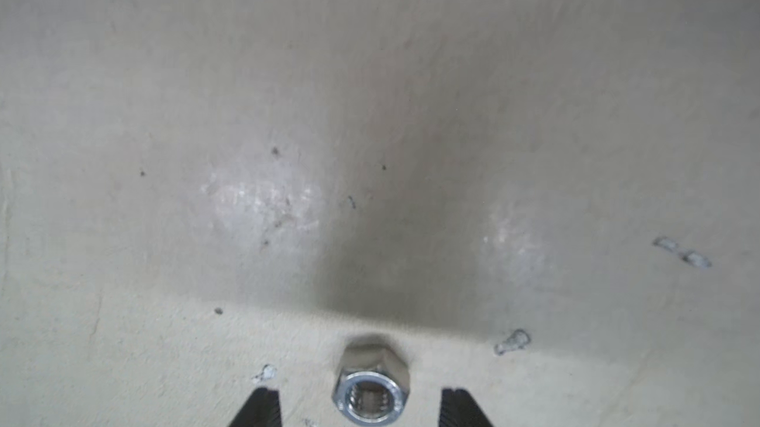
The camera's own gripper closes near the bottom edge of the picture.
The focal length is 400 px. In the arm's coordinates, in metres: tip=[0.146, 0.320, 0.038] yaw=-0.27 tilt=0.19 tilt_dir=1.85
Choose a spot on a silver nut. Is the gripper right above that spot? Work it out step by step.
Silver nut: pixel (372, 385)
Going straight down, the gripper lands at: (371, 335)
Gap right in the picture ≈ 0.002 m
Gap up in the picture ≈ -0.013 m
Picture right, in the arm's axes = (cos(yaw), sin(yaw)) = (cos(-0.27), sin(-0.27)) = (0.964, -0.267)
Picture up, in the arm's axes = (-sin(yaw), cos(yaw)) = (0.267, 0.964)
Move = gap right × picture right + gap up × picture up = 0.002 × (0.964, -0.267) + (-0.013) × (0.267, 0.964) = (-0.002, -0.013) m
Goal = tip + move = (0.146, 0.320) + (-0.002, -0.013) = (0.144, 0.307) m
Length of the move = √((-0.002)² + (-0.013)²) = 0.013 m
Lined up (within 0.02 m)? 0.013 < 0.02, so yes
